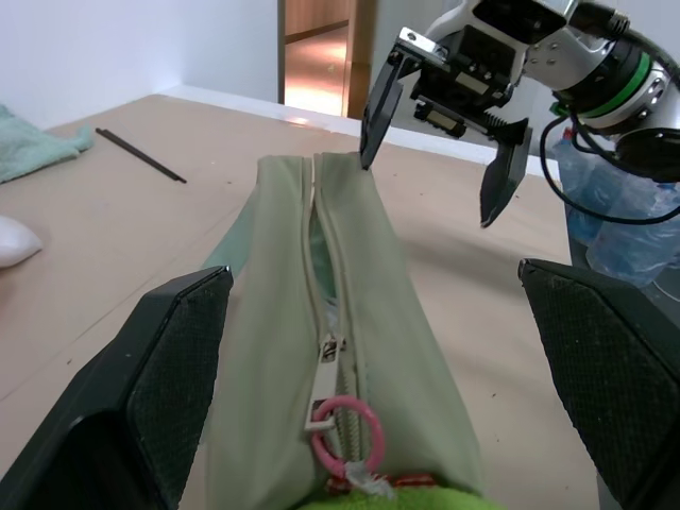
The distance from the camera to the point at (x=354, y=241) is 24.5 centimeters.
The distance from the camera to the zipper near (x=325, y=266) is 23.7 centimeters.
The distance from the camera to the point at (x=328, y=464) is 16.8 centimeters.
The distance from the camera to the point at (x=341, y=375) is 19.0 centimeters.
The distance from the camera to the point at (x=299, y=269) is 23.4 centimeters.
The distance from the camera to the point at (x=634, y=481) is 6.4 centimeters.
